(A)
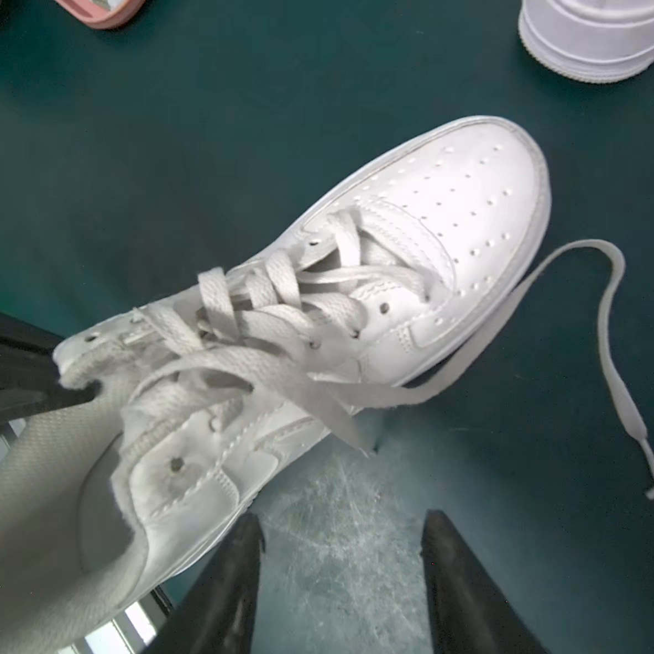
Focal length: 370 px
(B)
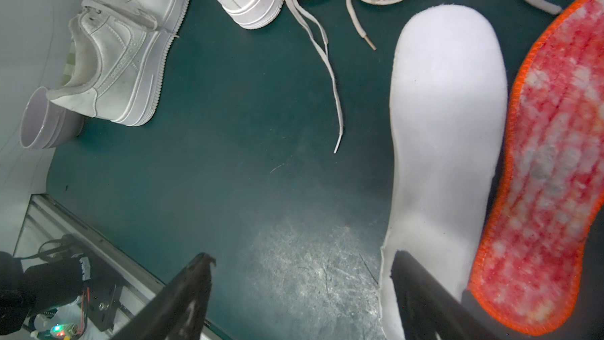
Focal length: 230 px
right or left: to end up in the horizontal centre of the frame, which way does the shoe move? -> Right
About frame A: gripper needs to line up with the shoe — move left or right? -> Right
